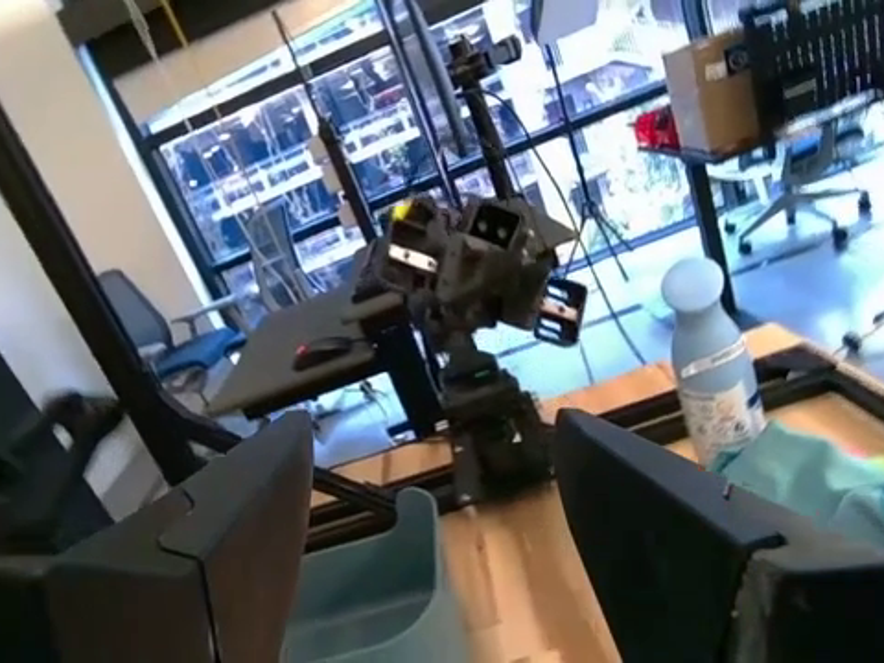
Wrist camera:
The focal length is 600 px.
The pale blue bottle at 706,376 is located 44.9 cm from the end effector's fingertips.
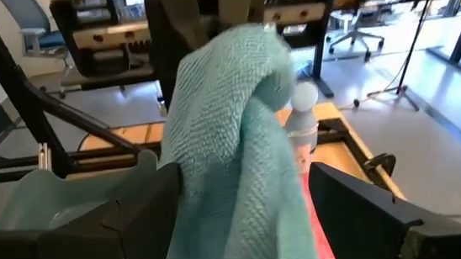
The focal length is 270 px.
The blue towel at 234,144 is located 1.7 cm from the end effector's fingertips.
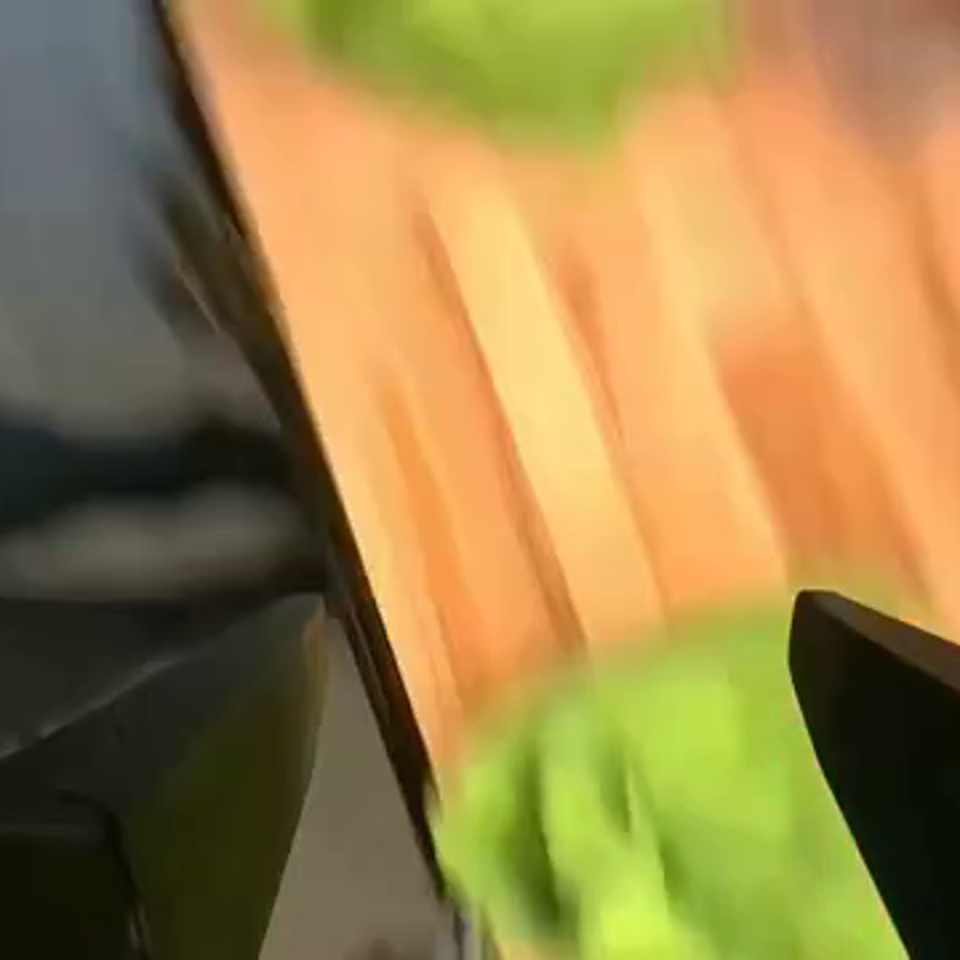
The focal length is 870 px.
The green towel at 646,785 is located 23.8 cm from the end effector's fingertips.
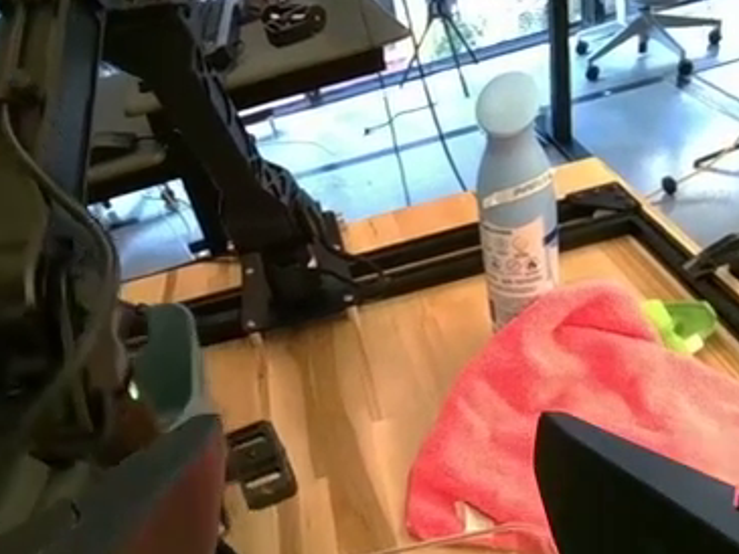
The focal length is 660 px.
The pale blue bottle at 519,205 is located 41.5 cm from the end effector's fingertips.
